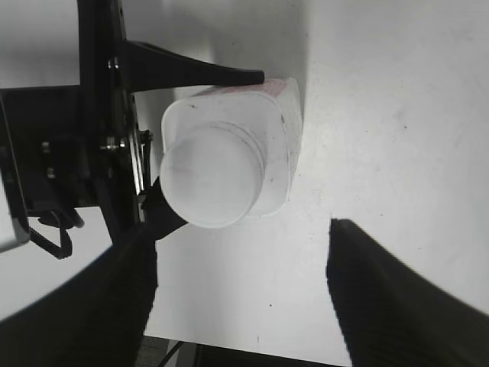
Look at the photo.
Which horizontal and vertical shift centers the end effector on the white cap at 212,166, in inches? left by 0.4 inches, up by 0.8 inches
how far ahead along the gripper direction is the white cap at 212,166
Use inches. 0.8 inches
